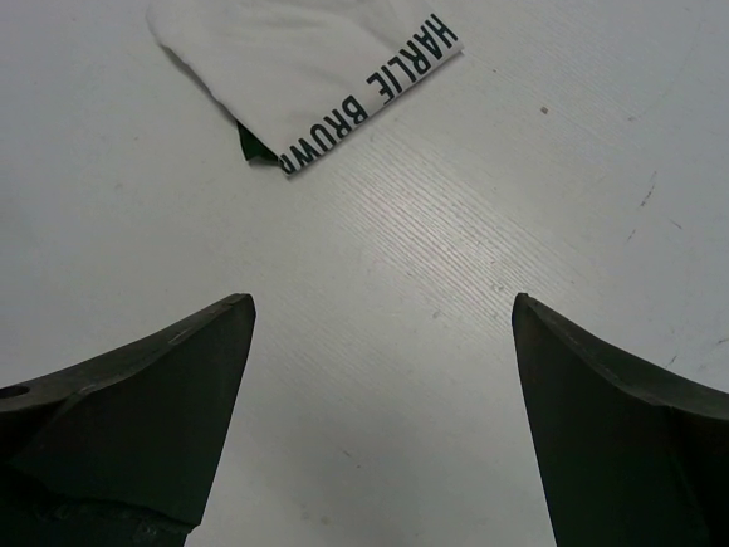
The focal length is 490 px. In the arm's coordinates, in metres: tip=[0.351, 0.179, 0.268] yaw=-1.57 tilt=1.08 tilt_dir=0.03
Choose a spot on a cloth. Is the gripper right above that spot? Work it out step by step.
Cloth: at (306, 37)
Spot straight below the gripper: (410, 334)
Gap right in the image ≈ -0.087 m
Gap up in the image ≈ 0.240 m
Image right, in the arm's axes = (cos(yaw), sin(yaw)) = (cos(-1.57), sin(-1.57)) = (0.001, -1.000)
Image up, in the arm's axes = (-sin(yaw), cos(yaw)) = (1.000, 0.001)
Move = gap right * image right + gap up * image up = -0.087 * (0.001, -1.000) + 0.240 * (1.000, 0.001) = (0.240, 0.087) m
Target = tip + move = (0.351, 0.179) + (0.240, 0.087) = (0.591, 0.266) m
Length of the move = sqrt(0.240^2 + 0.087^2) = 0.255 m
Lined up (within 0.02 m)? 0.255 >= 0.02, so no
